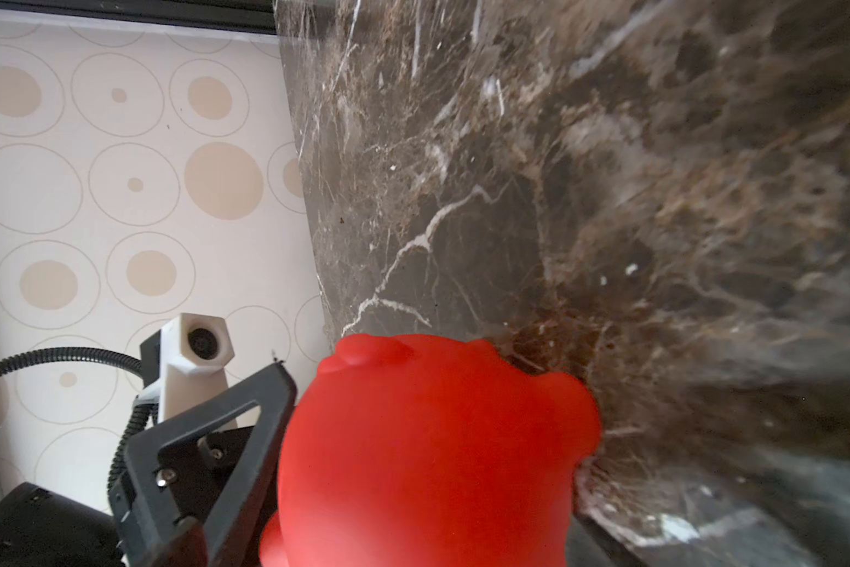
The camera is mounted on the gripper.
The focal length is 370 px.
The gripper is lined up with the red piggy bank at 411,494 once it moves 0.6cm to the right and 0.8cm up.
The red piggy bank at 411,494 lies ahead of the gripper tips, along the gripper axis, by 0.5cm.
